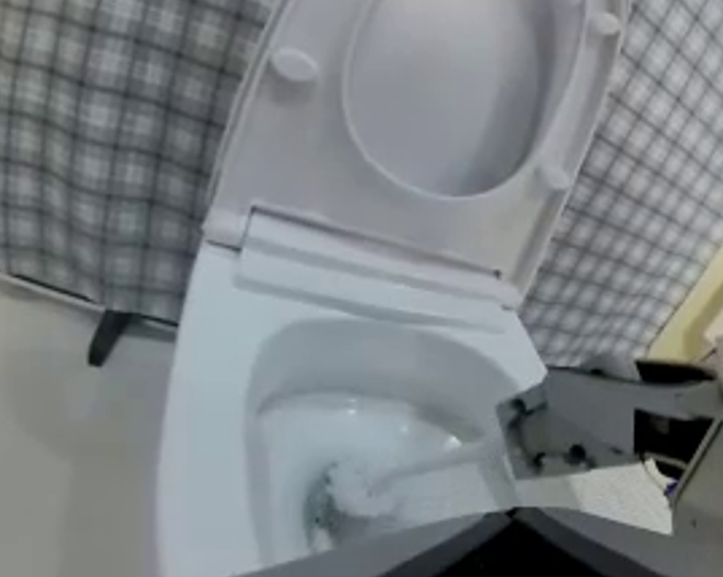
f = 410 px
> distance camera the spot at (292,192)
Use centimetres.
41.1 cm from the camera.
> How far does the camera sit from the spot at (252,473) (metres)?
Close to 0.247 m.
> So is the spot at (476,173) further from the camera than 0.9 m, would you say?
no
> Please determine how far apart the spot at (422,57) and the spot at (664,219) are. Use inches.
Estimated: 32.6 in.
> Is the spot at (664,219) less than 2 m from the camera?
yes
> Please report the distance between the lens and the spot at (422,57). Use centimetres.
Maybe 40.9 cm.
